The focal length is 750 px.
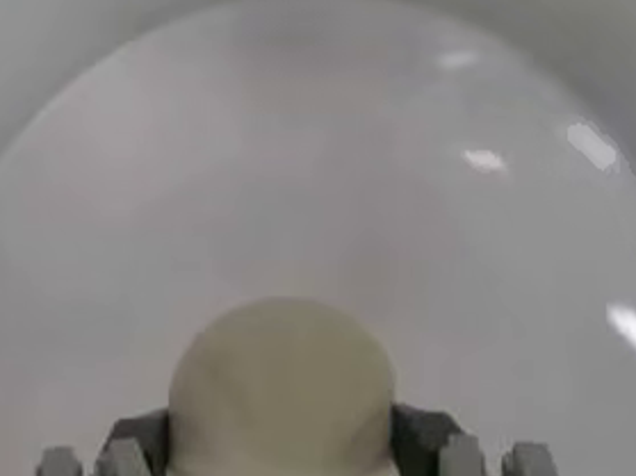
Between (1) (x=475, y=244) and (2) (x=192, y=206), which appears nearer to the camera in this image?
(2) (x=192, y=206)

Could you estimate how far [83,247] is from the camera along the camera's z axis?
0.903 ft

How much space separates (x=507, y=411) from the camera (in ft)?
1.077

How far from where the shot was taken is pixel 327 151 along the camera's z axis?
0.306 m

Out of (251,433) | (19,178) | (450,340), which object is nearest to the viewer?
(251,433)

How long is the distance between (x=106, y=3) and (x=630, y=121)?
0.779 feet

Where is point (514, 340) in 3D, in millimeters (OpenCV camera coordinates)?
(83, 44, 329)

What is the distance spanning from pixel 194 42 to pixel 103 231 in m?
0.078

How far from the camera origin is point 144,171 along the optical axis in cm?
28.2

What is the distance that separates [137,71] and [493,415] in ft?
0.667

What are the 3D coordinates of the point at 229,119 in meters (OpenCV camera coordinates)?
(-0.035, -0.046, 0.291)

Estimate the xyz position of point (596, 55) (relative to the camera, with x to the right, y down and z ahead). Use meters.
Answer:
(0.124, -0.082, 0.353)

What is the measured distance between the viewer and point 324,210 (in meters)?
0.309

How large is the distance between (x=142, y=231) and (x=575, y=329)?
188mm

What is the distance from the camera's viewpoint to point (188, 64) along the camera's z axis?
0.277 meters

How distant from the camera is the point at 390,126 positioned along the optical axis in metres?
0.310

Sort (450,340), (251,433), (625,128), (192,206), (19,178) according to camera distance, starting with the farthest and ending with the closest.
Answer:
1. (625,128)
2. (450,340)
3. (192,206)
4. (19,178)
5. (251,433)

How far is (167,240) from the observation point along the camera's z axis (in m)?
0.289

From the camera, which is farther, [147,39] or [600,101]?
[600,101]

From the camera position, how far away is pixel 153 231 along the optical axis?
0.287 m

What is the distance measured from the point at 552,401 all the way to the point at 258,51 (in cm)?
19.3

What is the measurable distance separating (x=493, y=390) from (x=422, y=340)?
3.9 centimetres

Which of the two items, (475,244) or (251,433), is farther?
(475,244)
